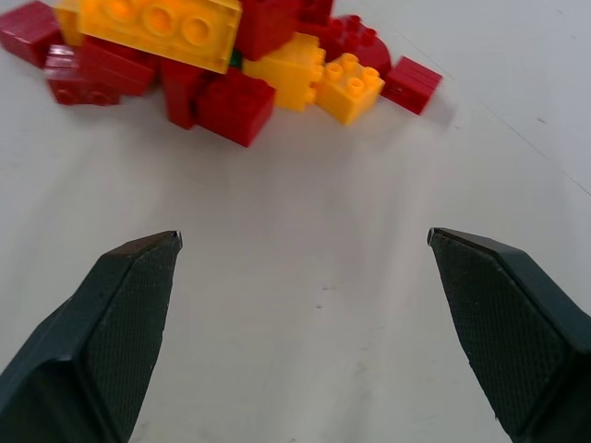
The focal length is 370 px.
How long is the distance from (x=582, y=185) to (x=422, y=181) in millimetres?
108

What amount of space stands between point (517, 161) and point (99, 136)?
0.24m

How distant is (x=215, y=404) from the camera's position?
128mm

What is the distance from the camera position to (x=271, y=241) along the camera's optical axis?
0.17 metres

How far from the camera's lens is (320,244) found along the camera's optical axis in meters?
0.17

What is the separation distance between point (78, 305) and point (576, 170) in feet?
0.91

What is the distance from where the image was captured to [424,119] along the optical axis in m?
0.23

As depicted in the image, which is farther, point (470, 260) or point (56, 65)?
point (56, 65)

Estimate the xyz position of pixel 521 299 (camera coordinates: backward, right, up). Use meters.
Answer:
(-0.065, 0.042, -0.014)

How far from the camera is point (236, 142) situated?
18.7 centimetres

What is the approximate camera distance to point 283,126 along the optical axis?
200mm

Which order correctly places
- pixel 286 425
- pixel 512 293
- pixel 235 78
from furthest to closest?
1. pixel 235 78
2. pixel 286 425
3. pixel 512 293

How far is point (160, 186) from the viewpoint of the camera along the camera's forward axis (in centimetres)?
16.6

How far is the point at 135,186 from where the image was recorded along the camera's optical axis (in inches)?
6.44

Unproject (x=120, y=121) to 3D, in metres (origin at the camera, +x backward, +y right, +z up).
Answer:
(-0.177, -0.083, 0.049)

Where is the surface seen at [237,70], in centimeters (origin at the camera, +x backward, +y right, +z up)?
(-18.7, -2.7, 7.8)

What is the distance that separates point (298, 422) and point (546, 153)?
0.730 feet

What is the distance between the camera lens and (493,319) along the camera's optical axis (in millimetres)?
73

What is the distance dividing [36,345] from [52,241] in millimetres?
104

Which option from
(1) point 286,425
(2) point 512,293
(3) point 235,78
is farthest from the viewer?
(3) point 235,78

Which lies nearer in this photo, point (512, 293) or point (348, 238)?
point (512, 293)

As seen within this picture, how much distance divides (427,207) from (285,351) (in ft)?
0.35
